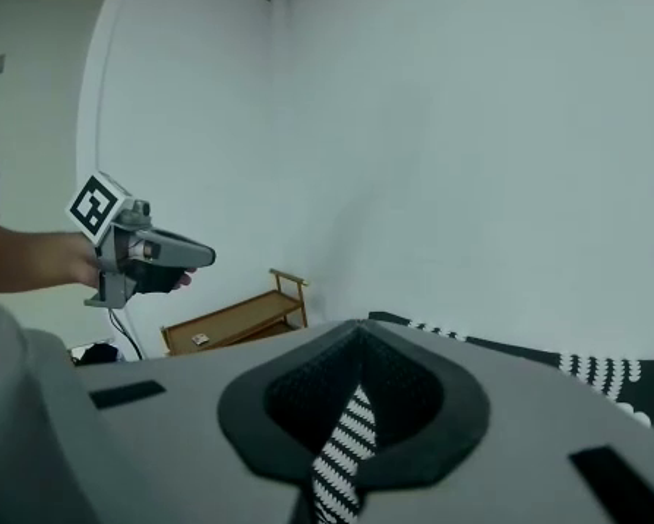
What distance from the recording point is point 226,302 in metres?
1.394

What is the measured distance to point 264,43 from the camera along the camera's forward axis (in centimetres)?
114.6

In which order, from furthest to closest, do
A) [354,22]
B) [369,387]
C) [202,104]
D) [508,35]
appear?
1. [202,104]
2. [354,22]
3. [508,35]
4. [369,387]

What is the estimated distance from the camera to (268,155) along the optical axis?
1290mm

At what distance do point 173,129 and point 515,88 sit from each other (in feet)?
5.445

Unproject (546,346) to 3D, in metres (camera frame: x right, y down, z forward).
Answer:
(0.693, 0.322, 0.515)

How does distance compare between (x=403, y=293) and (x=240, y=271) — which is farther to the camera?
(x=240, y=271)

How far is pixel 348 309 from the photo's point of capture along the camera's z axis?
3.688 feet

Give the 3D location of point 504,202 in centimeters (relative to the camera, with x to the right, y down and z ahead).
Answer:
(52.7, -15.9, 51.5)

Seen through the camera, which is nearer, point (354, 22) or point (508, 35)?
point (508, 35)

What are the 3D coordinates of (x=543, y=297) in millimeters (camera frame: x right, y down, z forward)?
(649, 147, 497)

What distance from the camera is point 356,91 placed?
2.476 ft

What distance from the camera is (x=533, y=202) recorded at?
45.3 cm

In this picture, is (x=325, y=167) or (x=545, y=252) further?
(x=325, y=167)

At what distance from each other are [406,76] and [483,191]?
0.511 m

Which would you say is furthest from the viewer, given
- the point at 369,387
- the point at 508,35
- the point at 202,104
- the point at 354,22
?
the point at 202,104

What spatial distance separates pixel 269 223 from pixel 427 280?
1.037 m

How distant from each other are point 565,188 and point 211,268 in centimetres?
166.9

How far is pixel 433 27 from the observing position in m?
0.446

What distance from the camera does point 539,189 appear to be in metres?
0.429

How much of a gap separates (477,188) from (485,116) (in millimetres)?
232

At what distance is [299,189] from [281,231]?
315 mm

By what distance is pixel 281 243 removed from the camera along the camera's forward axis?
4.562 ft
